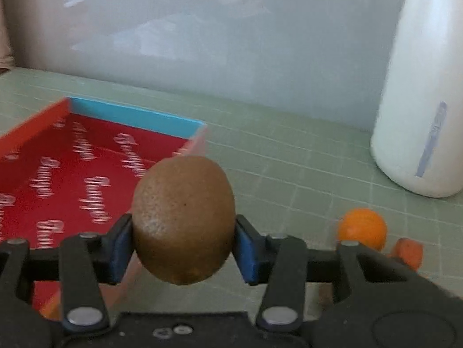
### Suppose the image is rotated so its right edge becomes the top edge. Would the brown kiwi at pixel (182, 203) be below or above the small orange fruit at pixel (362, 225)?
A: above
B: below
B

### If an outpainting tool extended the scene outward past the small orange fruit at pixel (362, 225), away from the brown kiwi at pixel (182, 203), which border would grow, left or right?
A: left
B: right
B

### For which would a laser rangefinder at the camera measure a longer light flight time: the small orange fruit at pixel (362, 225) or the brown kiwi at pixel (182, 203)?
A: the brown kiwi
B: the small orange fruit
B

